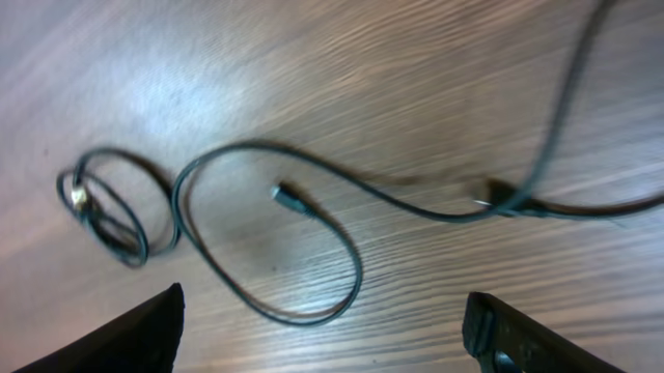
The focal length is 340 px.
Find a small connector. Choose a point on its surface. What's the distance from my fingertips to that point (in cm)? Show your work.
Where the fingertips would meet: pixel (327, 309), depth ~ 9.5 cm
Small connector: pixel (286, 197), depth ~ 29.0 cm
Forward = object depth - fingertip depth = 29.0 - 9.5 = 19.5 cm
Right of the fingertips ~ -3.6 cm
Down from the fingertips ~ -2.5 cm
Straight-line distance = sqrt(forward**2 + right**2 + down**2) = sqrt(19.5**2 + (-3.6)**2 + (-2.5)**2) = 20.0 cm
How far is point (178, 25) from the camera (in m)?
0.260
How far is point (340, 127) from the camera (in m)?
0.259
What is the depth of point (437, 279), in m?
0.289
